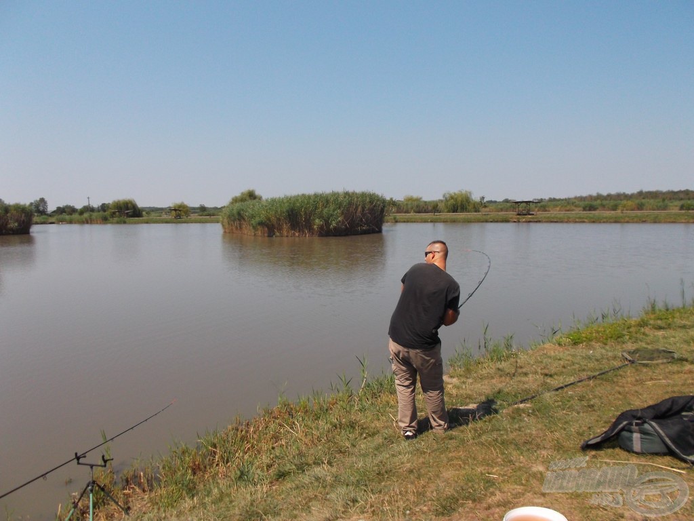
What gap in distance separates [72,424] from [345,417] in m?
3.36

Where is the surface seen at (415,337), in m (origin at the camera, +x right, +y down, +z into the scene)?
(0.60, 0.67, 4.33)

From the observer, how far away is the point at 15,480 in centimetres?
477

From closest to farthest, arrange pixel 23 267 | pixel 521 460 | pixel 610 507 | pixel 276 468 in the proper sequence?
pixel 610 507 < pixel 521 460 < pixel 276 468 < pixel 23 267

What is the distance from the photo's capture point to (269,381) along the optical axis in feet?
23.4

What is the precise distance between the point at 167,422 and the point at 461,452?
369cm

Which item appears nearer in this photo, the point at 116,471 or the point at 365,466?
the point at 365,466

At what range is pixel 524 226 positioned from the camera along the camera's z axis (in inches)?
1594

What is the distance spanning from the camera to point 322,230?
111ft

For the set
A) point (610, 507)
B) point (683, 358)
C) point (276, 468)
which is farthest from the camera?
point (683, 358)

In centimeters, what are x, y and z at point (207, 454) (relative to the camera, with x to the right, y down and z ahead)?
(-138, 191, 494)

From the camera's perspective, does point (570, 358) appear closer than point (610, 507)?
No

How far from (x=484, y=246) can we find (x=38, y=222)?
71.3m

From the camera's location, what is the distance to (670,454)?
11.3 feet

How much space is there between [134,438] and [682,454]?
5.18 metres

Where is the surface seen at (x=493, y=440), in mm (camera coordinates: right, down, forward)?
(1188, 1457, 4043)

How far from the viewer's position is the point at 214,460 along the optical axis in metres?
4.79

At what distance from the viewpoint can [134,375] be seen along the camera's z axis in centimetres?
751

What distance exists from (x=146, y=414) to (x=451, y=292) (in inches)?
166

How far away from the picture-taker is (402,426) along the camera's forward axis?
4520 millimetres

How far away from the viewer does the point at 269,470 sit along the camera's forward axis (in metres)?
4.36

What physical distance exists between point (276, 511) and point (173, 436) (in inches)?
97.4

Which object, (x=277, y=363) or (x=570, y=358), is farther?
(x=277, y=363)
